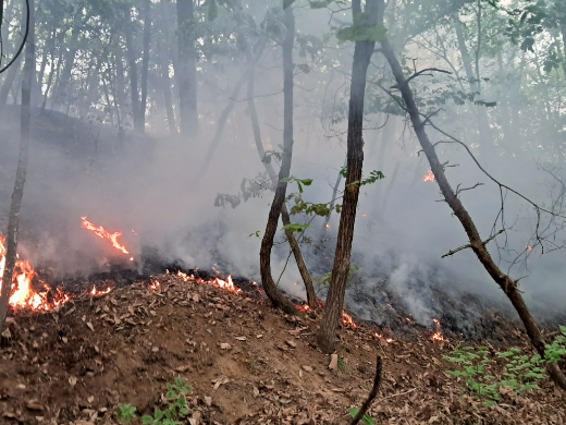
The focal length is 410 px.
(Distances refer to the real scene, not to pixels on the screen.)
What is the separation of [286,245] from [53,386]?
8305 millimetres

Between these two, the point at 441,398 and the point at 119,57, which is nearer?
the point at 441,398

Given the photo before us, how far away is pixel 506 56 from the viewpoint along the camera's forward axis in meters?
37.4

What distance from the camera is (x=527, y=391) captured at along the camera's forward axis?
20.4 feet

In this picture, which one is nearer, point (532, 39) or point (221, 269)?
point (221, 269)

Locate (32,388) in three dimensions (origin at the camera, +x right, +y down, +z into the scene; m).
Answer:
(-2.71, 1.91, 4.67)

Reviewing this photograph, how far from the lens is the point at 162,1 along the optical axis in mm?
20606

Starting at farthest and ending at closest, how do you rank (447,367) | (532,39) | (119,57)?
(119,57) → (532,39) → (447,367)

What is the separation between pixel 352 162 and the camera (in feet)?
20.7

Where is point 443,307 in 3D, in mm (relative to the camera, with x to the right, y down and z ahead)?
(4074, 2409, 10139)

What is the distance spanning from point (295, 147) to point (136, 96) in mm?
23075

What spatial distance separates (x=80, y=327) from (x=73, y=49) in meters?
18.7

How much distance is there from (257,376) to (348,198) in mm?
2873

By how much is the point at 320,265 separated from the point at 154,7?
1987 cm

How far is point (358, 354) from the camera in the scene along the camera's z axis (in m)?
6.83

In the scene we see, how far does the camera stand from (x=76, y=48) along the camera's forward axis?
2046 cm

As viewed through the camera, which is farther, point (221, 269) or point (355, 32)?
point (221, 269)

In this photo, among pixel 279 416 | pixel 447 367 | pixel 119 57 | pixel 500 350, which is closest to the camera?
pixel 279 416

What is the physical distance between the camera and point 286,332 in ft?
22.6

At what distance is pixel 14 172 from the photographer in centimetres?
1356

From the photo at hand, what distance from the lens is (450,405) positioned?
17.0 ft

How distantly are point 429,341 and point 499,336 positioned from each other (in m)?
2.11

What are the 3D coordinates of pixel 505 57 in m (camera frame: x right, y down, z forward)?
(21.69, -15.08, 38.37)
